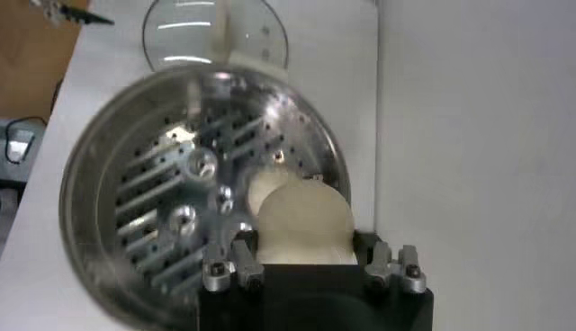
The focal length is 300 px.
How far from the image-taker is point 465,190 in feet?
1.267

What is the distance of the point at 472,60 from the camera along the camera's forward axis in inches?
16.33

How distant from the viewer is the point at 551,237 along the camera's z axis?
277 millimetres

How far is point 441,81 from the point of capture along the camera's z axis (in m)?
0.474

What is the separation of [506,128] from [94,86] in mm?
635

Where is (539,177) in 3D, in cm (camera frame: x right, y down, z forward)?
(25.0, 0.9, 29.8)

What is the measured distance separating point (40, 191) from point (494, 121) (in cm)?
66.3

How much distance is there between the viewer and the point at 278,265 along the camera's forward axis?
0.548 feet

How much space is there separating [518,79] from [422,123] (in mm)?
170

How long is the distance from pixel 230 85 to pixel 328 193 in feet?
0.727

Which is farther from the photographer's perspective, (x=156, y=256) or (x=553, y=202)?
(x=156, y=256)

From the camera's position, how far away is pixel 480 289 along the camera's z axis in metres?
0.336

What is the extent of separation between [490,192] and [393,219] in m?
0.196

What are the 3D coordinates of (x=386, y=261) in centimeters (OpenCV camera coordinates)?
(5.3, 5.2, 16.7)

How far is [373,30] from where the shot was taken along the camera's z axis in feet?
2.312

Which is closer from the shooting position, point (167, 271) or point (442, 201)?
point (167, 271)

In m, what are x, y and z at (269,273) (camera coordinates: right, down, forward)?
(-0.012, 0.056, 0.160)

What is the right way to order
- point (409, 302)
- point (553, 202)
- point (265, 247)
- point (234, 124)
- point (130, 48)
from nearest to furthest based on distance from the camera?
1. point (409, 302)
2. point (265, 247)
3. point (553, 202)
4. point (234, 124)
5. point (130, 48)

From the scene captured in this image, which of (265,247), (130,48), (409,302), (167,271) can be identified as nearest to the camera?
(409,302)

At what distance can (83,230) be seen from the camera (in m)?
0.301

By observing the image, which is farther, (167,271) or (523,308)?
(167,271)

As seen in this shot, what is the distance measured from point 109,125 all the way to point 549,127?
45.7 centimetres

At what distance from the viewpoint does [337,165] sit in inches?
13.94
